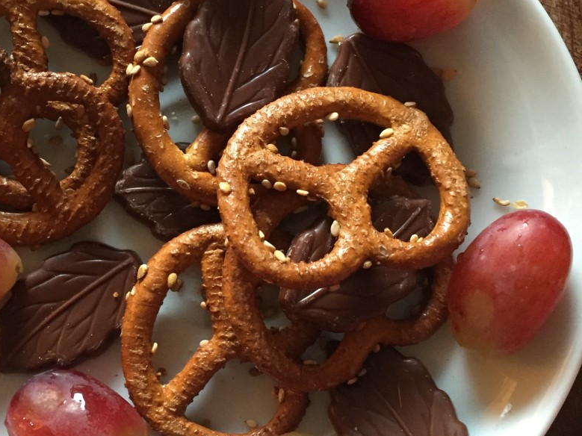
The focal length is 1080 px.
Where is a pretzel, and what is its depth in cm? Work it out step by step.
Pixel: (338, 186)
Opposite edges: (220, 186), (467, 188)
Apparent size = √((467 - 220)² + (188 - 186)²) = 247 px
Real size ≈ 4.6 cm
Depth = focal length × real size / apparent size = 1080 × 4.6 / 247 = 20.1 cm
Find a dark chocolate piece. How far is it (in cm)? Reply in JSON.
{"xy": [238, 48], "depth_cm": 20.7}
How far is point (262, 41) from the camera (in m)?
0.207
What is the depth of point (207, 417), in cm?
21.5
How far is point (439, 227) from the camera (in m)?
0.200
